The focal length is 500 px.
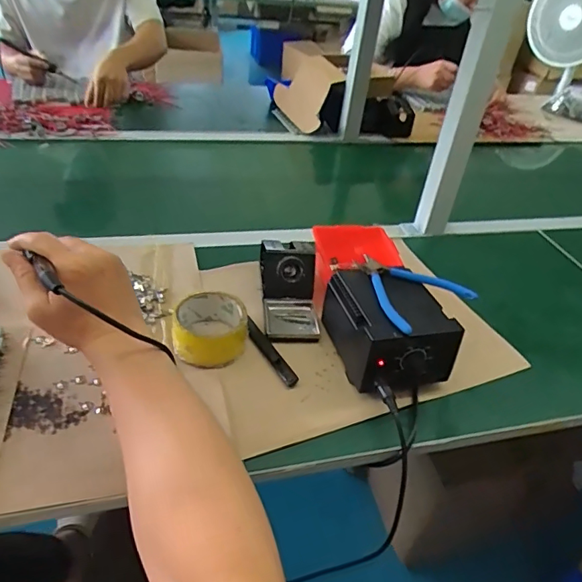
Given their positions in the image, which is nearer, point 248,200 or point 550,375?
point 550,375

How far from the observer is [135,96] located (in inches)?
49.76

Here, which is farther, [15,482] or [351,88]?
[351,88]

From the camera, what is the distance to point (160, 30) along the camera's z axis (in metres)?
1.244

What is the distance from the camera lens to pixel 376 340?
525 millimetres

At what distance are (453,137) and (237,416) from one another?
1.793 feet

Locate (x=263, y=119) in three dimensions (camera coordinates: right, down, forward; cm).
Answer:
(-7.7, -47.7, 138.5)

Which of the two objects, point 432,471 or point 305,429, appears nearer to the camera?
point 305,429

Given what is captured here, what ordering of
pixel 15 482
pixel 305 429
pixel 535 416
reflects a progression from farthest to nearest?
pixel 535 416 → pixel 305 429 → pixel 15 482

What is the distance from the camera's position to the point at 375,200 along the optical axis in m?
1.465

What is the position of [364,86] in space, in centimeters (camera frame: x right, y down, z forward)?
(16.6, -46.2, 113.1)

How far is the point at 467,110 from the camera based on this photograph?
0.752 m

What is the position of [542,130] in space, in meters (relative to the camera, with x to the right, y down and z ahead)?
(0.746, -0.476, 1.480)

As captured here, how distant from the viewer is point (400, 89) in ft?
4.880

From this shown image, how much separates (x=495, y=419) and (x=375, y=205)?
99.4cm

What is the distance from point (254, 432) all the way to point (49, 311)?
0.767ft

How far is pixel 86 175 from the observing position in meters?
1.040

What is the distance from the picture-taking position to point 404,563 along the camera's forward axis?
44.54 inches

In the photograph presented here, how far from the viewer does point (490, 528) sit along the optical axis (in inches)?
43.81

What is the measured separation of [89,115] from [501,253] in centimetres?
94.8

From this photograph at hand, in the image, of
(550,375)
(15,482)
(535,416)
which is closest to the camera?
(15,482)

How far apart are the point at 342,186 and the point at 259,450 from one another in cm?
99.1

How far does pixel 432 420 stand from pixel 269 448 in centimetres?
18.8
